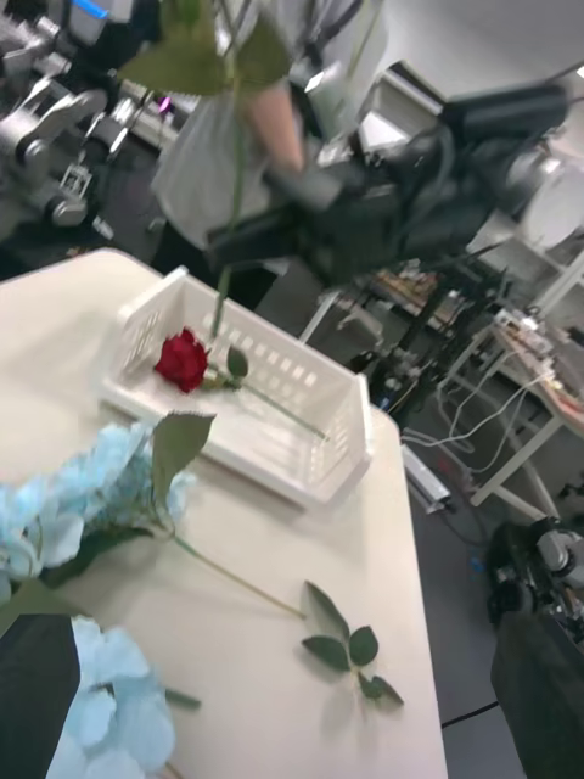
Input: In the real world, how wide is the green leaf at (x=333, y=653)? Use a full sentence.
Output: The breadth of the green leaf at (x=333, y=653) is about 0.024 metres.
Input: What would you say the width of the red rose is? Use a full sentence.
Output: The real-world width of the red rose is close to 0.072 metres.
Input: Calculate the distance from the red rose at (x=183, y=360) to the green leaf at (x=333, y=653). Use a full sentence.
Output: The real-world distance between the red rose at (x=183, y=360) and the green leaf at (x=333, y=653) is approximately 0.412 metres.
